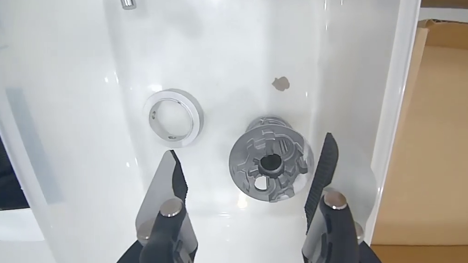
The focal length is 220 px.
Of the tray and the toothed hub, the lower depth value goes to the tray.
Going straight from the toothed hub at x=270, y=172 to the tray at x=400, y=33 covers 11.0 centimetres.
A gripper closing on the toothed hub needs an opening of about 5.9 centimetres.
